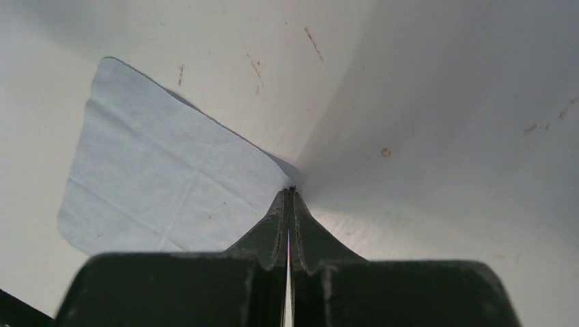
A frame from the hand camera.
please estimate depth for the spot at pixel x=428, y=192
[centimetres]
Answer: 13.5
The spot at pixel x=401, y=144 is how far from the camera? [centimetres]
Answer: 13.1
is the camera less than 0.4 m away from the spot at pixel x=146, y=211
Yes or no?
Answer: Yes
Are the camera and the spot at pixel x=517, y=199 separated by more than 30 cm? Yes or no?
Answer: No
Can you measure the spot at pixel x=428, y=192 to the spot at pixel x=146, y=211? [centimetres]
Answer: 15.8
